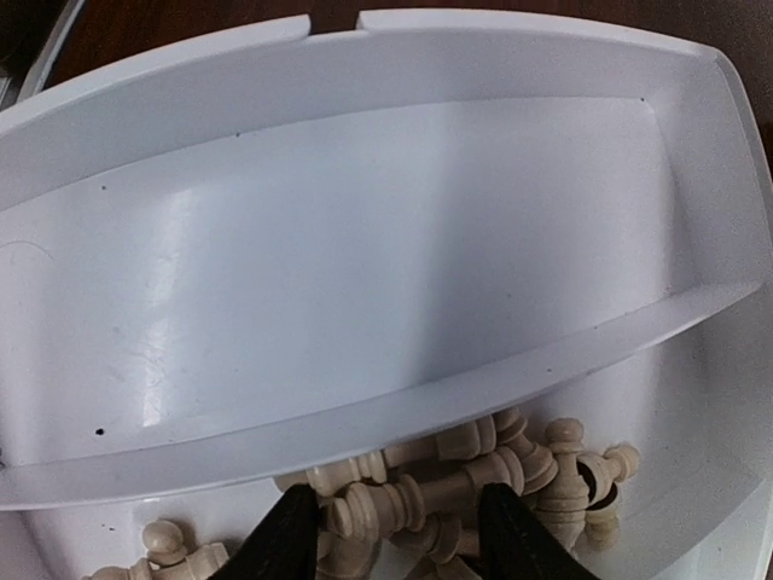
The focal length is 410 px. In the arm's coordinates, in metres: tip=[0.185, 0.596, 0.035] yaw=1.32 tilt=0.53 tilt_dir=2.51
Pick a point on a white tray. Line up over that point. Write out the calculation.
White tray: pixel (291, 250)
Spot straight below the gripper: (399, 506)
Offset right in the picture ≈ -0.024 m
Offset up in the picture ≈ 0.065 m
Picture right, in the arm's axes = (cos(yaw), sin(yaw)) = (cos(1.32), sin(1.32)) = (0.248, 0.969)
Picture up, in the arm's axes = (-sin(yaw), cos(yaw)) = (-0.969, 0.248)
Move = offset right × picture right + offset up × picture up = -0.024 × (0.248, 0.969) + 0.065 × (-0.969, 0.248) = (-0.069, -0.007) m
Target = tip + move = (0.185, 0.596) + (-0.069, -0.007) = (0.116, 0.589) m
Distance to move = √((-0.069)² + (-0.007)²) = 0.069 m
Lined up before the move (within 0.02 m)? 0.069 ≥ 0.02, so no
